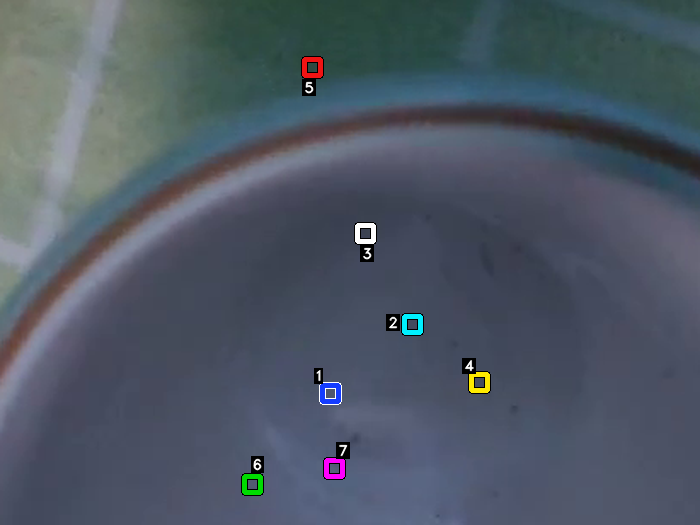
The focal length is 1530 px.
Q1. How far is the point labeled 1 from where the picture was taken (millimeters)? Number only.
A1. 151

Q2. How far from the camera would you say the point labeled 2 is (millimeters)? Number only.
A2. 151

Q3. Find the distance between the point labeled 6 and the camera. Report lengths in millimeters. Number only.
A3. 146

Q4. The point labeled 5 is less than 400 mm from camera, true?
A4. yes

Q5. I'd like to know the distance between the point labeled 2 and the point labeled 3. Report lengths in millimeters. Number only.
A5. 11

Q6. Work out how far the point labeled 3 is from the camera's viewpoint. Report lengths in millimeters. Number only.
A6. 147

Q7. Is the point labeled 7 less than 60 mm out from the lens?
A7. no

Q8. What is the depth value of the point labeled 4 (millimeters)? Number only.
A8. 152

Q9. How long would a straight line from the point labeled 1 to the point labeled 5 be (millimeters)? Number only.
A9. 37

